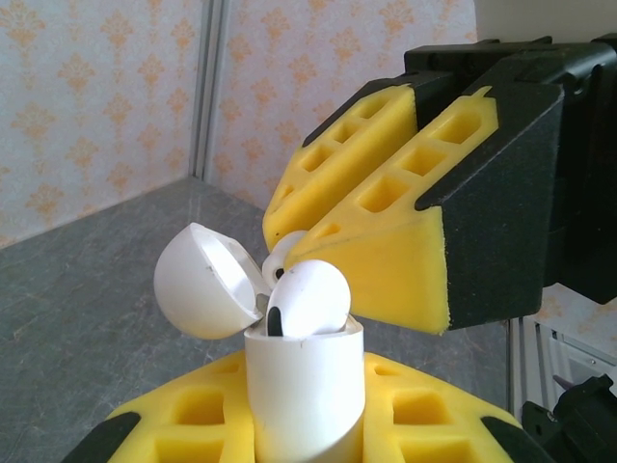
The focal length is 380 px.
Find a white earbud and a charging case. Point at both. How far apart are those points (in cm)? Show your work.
White earbud: at (310, 299), depth ≈ 6.5 cm
Charging case: at (304, 376), depth ≈ 5.7 cm
Difference in the image plane ≈ 1.0 cm
Depth difference = 6.5 − 5.7 = 0.8 cm
Straight-line distance = √(difference in the image plane² + depth difference²) = √(1.0² + 0.8²) = 1.3 cm
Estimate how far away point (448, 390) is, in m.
0.07
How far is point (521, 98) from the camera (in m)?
0.08
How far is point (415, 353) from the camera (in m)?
0.55
